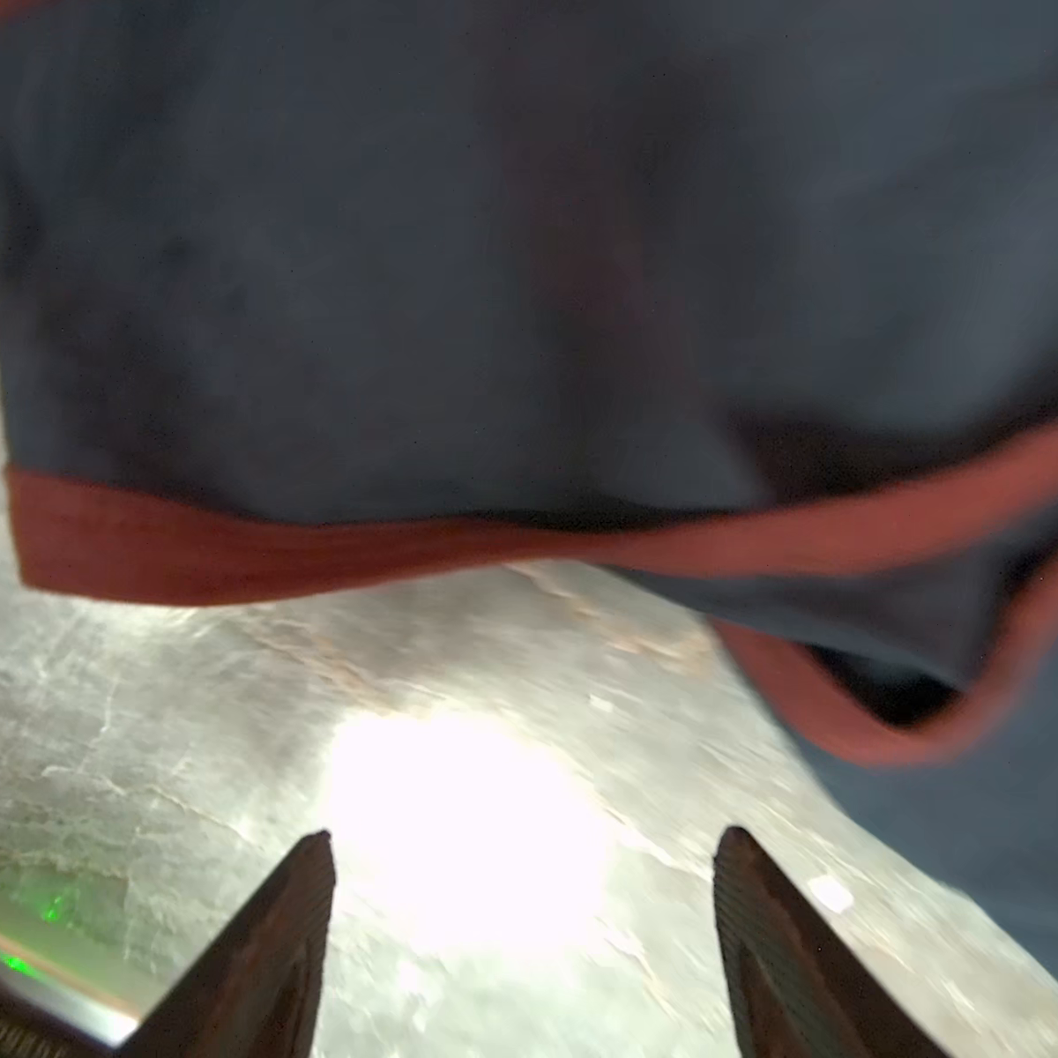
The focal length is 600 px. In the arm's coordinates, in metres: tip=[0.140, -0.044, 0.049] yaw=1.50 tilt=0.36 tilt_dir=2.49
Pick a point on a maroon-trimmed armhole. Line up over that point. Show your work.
Maroon-trimmed armhole: at (103, 541)
Spot straight below the gripper: (479, 725)
Gap right in the picture ~ -0.070 m
Gap up in the picture ~ 0.044 m
Picture right, in the arm's axes = (cos(yaw), sin(yaw)) = (cos(1.50), sin(1.50)) = (0.071, 0.997)
Picture up, in the arm's axes = (-sin(yaw), cos(yaw)) = (-0.997, 0.071)
Move = gap right * picture right + gap up * picture up = -0.070 * (0.071, 0.997) + 0.044 * (-0.997, 0.071) = (-0.049, -0.067) m
Target = tip + move = (0.140, -0.044) + (-0.049, -0.067) = (0.091, -0.111) m
Distance to move = sqrt((-0.049)**2 + (-0.067)**2) = 0.083 m
Lined up before moving (within 0.02 m)? 0.083 >= 0.02, so no
